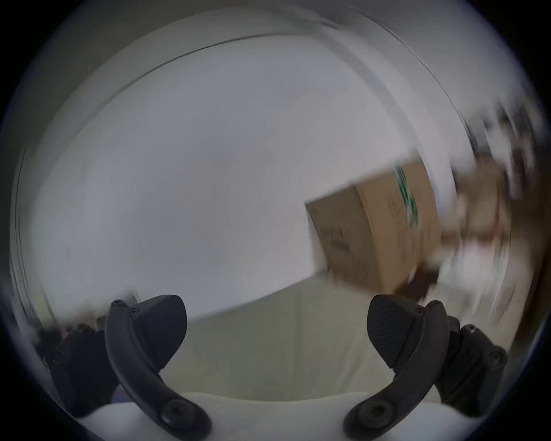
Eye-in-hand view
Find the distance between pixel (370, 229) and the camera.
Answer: Pixel (370, 229) sits about 54.6 cm away.
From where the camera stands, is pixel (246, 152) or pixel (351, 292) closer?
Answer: The nearer one is pixel (351, 292).
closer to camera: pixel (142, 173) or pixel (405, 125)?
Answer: Pixel (142, 173) is the nearer one.
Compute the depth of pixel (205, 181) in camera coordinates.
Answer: 106.1 cm.
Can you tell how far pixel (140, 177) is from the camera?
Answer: 98.8 cm from the camera.
